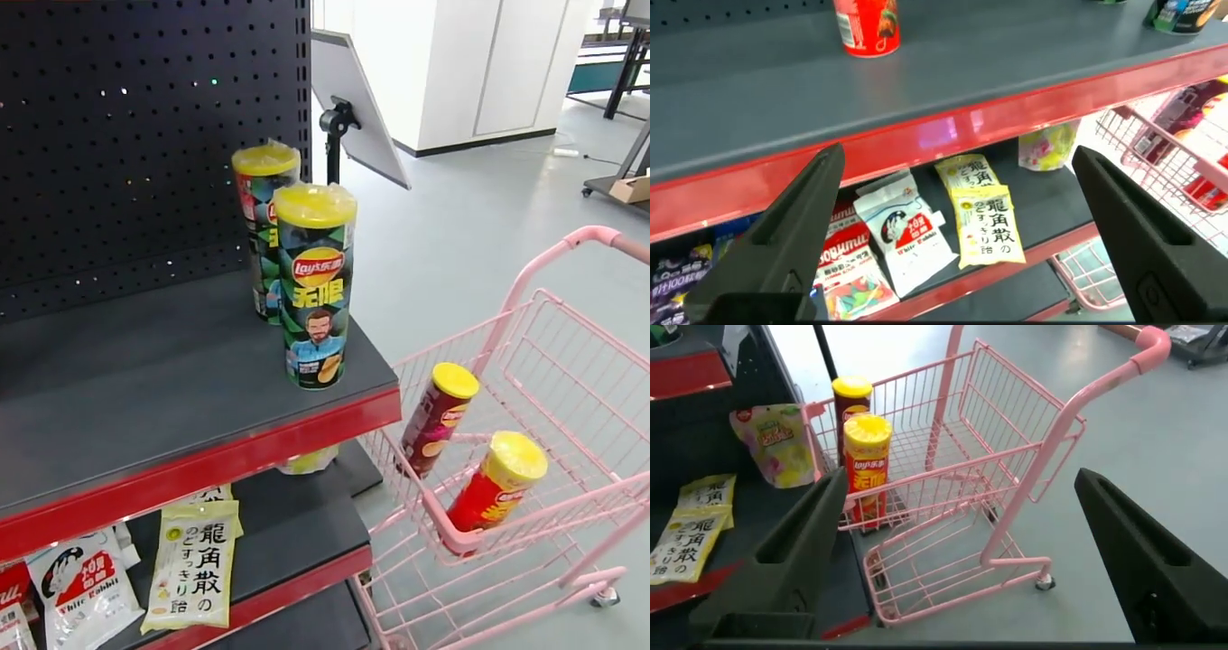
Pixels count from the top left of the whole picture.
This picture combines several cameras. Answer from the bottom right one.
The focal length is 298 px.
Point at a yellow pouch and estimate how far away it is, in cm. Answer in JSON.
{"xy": [776, 442], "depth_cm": 69.6}
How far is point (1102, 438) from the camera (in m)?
1.683
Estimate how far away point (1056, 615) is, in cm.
107.2
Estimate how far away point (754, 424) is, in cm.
67.6
